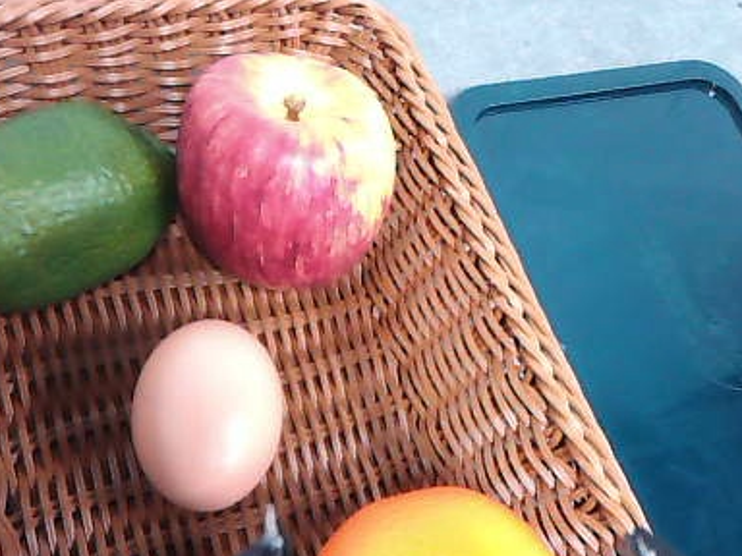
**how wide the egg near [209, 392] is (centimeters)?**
4.3 cm

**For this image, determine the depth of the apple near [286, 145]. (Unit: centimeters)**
26.4 cm

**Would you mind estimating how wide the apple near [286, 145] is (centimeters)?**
6.8 cm

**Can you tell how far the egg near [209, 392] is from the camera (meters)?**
0.254 m

